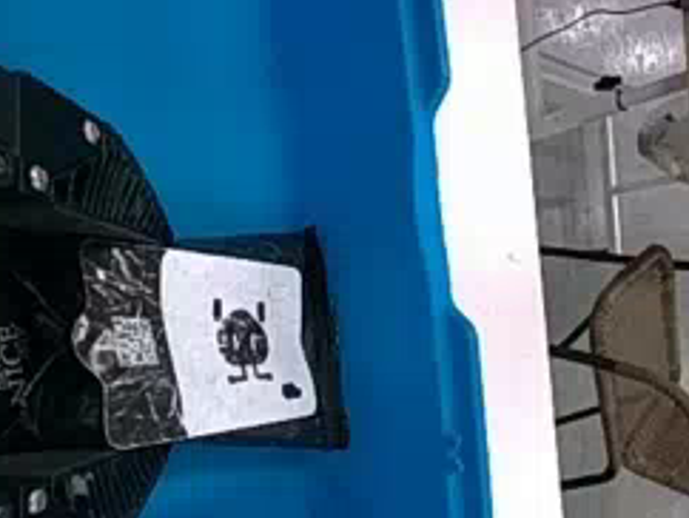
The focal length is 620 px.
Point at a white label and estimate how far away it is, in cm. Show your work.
Position in the image: (229, 297)
Opposite edges: (227, 258), (248, 425)
Size in pixels = √((248 - 227)² + (425 - 258)²) = 168 px
Actual size ≈ 5.7 cm
Depth = focal length · actual size / size in pixels = 620 · 5.7 / 168 = 21.0 cm
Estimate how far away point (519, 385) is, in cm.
39.4
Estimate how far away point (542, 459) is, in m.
0.409
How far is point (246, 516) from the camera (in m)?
0.246
